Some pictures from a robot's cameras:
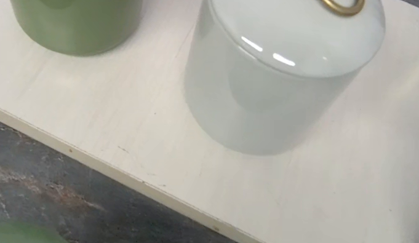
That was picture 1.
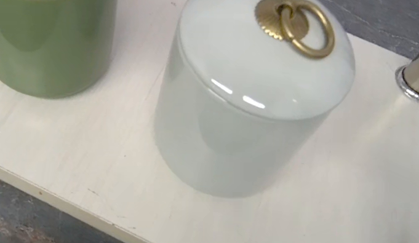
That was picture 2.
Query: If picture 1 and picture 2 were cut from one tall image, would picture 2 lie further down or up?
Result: Up.
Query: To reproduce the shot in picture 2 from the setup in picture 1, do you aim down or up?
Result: Up.
